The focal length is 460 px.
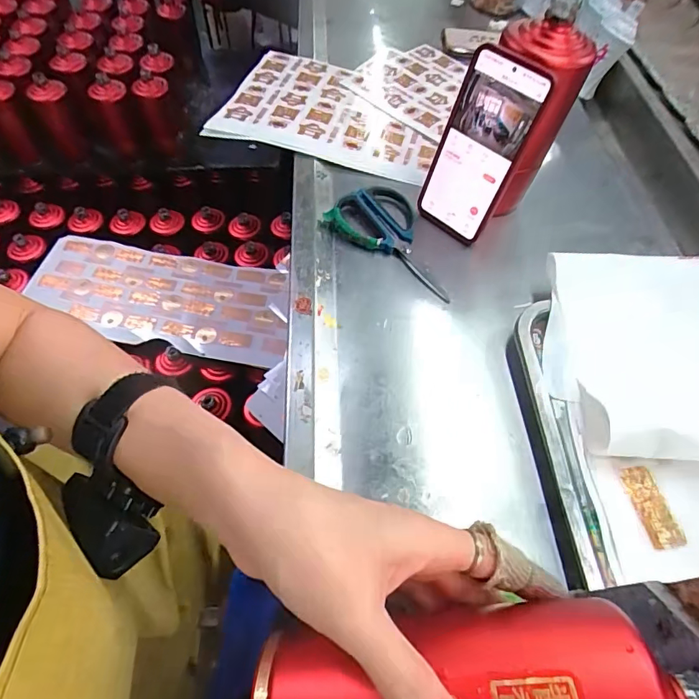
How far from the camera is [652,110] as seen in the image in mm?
676

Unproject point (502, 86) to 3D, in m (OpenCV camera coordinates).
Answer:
(0.138, -0.237, 0.416)

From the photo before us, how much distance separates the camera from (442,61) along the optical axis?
2.423ft

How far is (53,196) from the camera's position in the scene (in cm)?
115.8

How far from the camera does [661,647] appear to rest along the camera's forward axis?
228mm

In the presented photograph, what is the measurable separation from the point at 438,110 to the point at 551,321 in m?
0.380

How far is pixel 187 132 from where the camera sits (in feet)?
3.660

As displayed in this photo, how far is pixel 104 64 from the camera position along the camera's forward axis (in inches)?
41.00

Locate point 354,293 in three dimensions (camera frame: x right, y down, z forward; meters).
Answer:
(0.005, -0.055, 0.455)

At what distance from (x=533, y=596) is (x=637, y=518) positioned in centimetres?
17.8

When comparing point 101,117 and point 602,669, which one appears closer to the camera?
point 602,669

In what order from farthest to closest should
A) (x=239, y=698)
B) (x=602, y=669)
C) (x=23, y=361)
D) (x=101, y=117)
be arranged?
(x=101, y=117)
(x=23, y=361)
(x=239, y=698)
(x=602, y=669)

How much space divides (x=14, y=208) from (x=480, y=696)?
1.293 metres

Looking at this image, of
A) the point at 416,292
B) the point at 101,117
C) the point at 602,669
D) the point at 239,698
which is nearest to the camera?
the point at 602,669

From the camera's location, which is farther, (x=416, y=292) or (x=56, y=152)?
(x=56, y=152)

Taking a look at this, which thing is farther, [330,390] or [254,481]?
[330,390]

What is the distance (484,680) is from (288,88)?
66.6cm

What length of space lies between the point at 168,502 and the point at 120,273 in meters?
0.842

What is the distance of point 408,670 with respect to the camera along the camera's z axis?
0.170 meters

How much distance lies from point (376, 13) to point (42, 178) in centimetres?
89.0

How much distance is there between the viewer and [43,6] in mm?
1185

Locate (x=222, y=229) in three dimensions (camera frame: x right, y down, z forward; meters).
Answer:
(-0.304, -0.287, 1.109)

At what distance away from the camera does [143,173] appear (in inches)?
45.13
